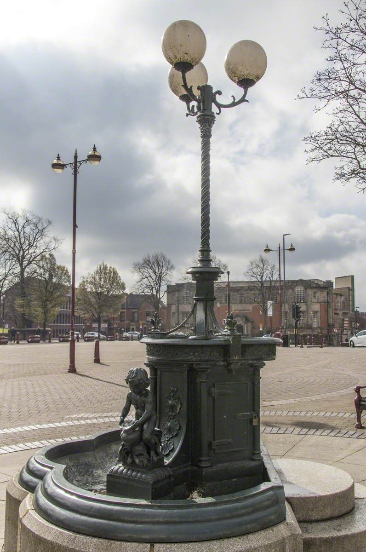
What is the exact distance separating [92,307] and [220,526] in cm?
6521

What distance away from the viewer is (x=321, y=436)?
7.28 m

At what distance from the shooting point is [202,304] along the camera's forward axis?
4.30 m

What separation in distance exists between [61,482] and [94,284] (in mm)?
65235

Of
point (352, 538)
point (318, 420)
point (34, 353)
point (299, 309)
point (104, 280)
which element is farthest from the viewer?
point (104, 280)

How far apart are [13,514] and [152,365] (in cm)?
154

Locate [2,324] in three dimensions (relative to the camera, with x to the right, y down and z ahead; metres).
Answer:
(-22.46, 6.00, 58.66)

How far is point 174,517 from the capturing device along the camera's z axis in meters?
2.80

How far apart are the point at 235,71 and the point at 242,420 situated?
3.99 m

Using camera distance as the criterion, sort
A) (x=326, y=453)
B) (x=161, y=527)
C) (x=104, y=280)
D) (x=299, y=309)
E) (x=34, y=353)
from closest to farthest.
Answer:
(x=161, y=527), (x=326, y=453), (x=34, y=353), (x=299, y=309), (x=104, y=280)

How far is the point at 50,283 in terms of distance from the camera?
184ft

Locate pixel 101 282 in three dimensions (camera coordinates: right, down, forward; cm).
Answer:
(-1175, 96, 6769)

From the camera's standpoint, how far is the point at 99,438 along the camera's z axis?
4637 mm

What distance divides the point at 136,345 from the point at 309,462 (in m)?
35.7

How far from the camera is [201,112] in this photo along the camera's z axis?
478 cm

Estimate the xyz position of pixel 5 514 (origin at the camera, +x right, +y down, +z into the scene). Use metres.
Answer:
(-1.42, 1.91, 3.77)

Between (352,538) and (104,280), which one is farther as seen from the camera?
(104,280)

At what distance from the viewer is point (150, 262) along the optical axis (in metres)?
69.0

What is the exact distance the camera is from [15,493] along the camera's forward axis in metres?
3.65

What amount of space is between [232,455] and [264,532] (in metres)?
0.88

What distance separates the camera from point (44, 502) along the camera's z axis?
10.2ft

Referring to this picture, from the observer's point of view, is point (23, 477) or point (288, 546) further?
point (23, 477)
